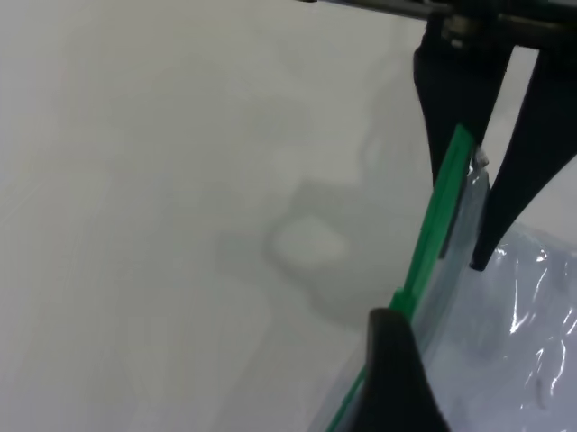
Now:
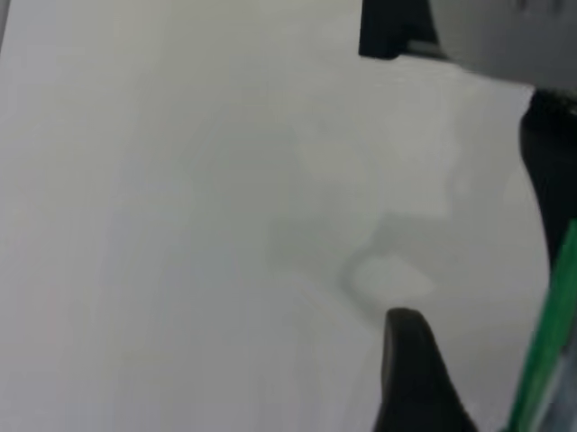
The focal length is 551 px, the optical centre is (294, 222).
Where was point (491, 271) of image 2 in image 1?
[395, 244]
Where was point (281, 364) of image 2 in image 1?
[198, 324]
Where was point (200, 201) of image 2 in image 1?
[126, 168]
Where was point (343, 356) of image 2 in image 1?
[258, 318]
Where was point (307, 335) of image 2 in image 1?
[225, 298]
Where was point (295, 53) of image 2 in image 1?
[228, 36]
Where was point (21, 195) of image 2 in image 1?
out of view
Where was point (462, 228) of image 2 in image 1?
[372, 205]
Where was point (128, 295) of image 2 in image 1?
[46, 256]
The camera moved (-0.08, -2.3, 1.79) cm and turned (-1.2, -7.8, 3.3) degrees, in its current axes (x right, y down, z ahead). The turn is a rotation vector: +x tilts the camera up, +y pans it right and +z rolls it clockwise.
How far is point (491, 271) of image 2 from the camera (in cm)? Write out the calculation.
Same point in image 1: (395, 244)
Lens distortion: small
Corrected for the turn = (395, 244) rotated by (1.2, 7.8, -3.3) degrees = (476, 225)
Parallax in y = 225 − 271 = -46 px
Pixels from centre = 225 − 222 = 3 px
Depth = (focal length × move down − pixels from centre × move ahead) / parallax = (551 × (-2.3) − 3 × 1.79) / (-46) = (-1267.3 − 5.37) / (-46) = -1272.67 / (-46) = 27.7 cm
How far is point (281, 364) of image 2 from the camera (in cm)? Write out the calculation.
Same point in image 1: (198, 324)
Lens distortion: small
Corrected for the turn = (198, 324) rotated by (1.2, 7.8, -3.3) degrees = (280, 314)
Parallax in y = 314 − 364 = -50 px
Pixels from centre = 314 − 222 = 92 px
Depth = (focal length × move down − pixels from centre × move ahead) / parallax = (551 × (-2.3) − 92 × 1.79) / (-50) = (-1267.3 − 164.68) / (-50) = -1431.98 / (-50) = 28.6 cm
